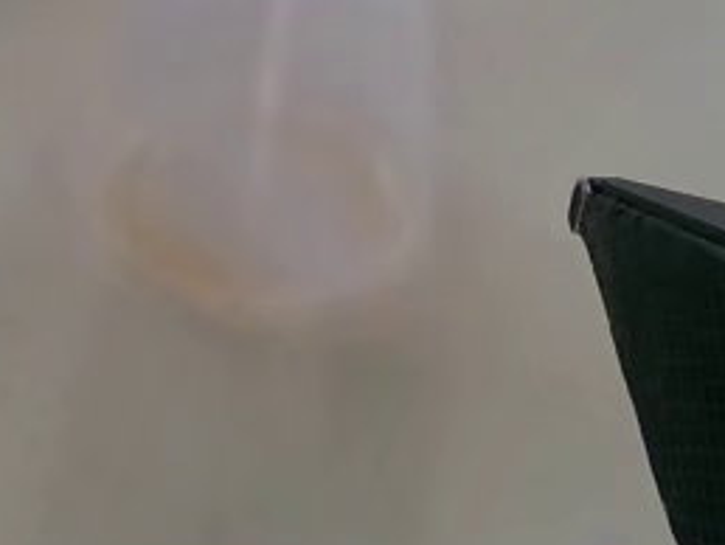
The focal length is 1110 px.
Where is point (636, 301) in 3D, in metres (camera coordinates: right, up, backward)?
(0.023, -0.002, -0.100)

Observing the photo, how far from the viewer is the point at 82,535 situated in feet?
0.667

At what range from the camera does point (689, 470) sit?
9.1 cm

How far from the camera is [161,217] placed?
263mm

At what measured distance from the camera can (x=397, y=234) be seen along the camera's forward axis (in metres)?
0.273

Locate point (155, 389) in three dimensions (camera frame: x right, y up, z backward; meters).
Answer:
(-0.043, -0.024, -0.230)

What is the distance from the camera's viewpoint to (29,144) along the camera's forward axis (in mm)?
270

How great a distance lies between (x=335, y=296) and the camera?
0.257 m

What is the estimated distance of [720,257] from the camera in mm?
86

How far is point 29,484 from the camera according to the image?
20.8 cm

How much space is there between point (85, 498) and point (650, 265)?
14.1cm

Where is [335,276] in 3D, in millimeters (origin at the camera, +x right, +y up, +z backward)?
(-7, -1, -261)

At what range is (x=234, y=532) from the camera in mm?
212

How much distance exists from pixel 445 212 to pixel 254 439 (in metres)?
0.084

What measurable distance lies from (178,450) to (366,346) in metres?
0.050
